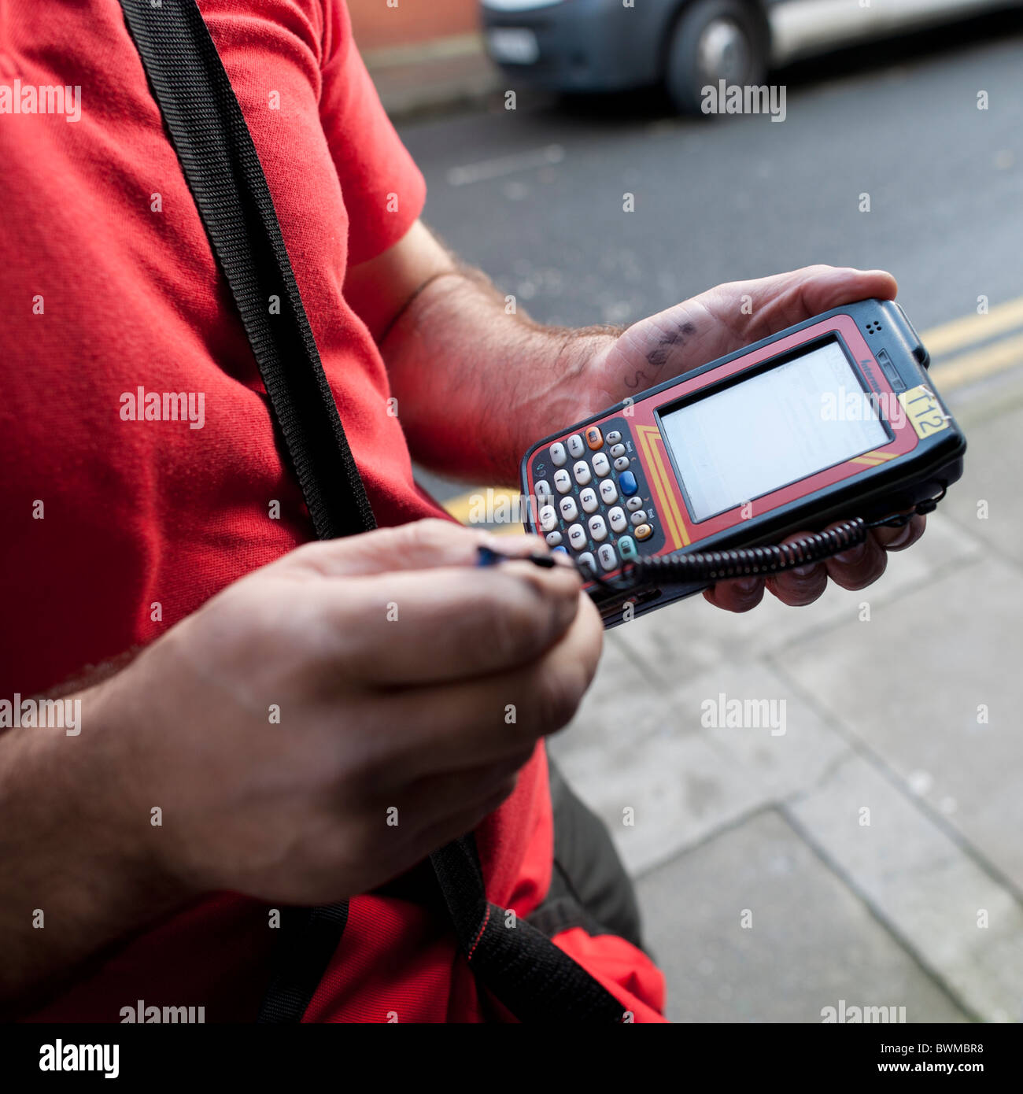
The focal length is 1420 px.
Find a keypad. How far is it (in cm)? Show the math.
Position in the image: (596, 497)
Opposite edges: (572, 434), (621, 566)
Apparent size = √((621 - 572)² + (566 - 434)²) = 141 px
Actual size ≈ 5.9 cm
Depth = focal length × actual size / apparent size = 1420 × 5.9 / 141 = 59.4 cm
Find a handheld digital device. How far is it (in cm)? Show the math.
Position in the image: (748, 460)
Opposite edges: (545, 536), (936, 392)
Apparent size = √((936 - 545)² + (536 - 392)²) = 417 px
Actual size ≈ 16.6 cm
Depth = focal length × actual size / apparent size = 1420 × 16.6 / 417 = 56.5 cm
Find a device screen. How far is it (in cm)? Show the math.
Position in the image: (771, 431)
Opposite edges: (677, 468), (863, 392)
Apparent size = √((863 - 677)² + (468 - 392)²) = 201 px
Actual size ≈ 8.1 cm
Depth = focal length × actual size / apparent size = 1420 × 8.1 / 201 = 57.2 cm
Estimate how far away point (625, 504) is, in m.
0.586
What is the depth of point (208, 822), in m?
0.400
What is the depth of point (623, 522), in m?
0.581
